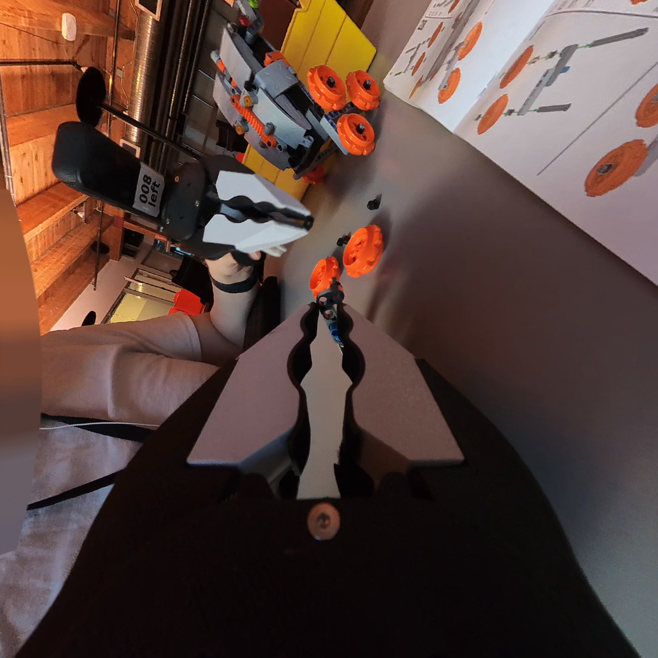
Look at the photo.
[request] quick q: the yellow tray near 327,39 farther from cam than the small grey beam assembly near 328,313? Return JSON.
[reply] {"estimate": true}
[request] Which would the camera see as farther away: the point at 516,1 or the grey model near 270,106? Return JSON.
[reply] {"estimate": "grey model near 270,106"}
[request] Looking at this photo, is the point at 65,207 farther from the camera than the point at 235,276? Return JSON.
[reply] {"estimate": true}
